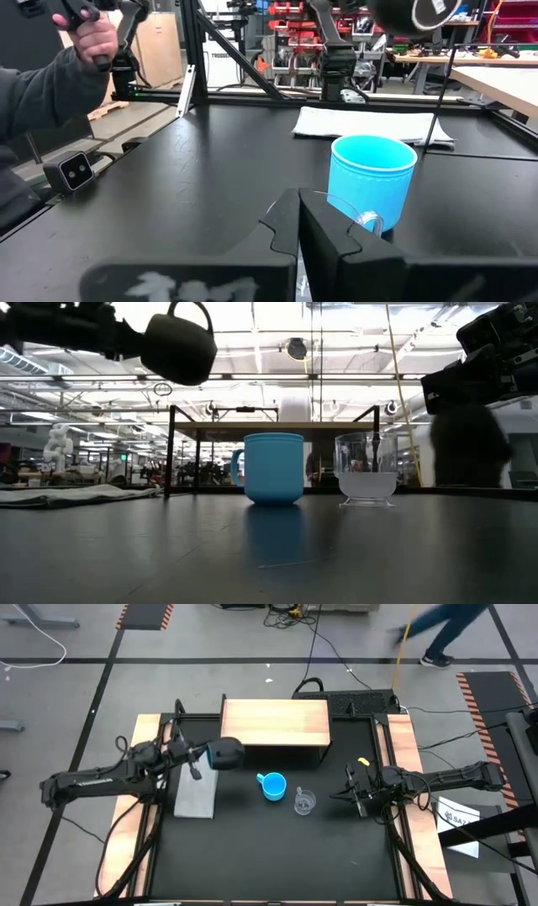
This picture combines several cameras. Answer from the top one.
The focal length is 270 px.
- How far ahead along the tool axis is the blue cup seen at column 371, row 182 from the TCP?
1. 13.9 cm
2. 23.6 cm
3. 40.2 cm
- 1
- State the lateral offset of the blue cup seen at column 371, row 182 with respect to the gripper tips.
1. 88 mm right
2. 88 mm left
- 1
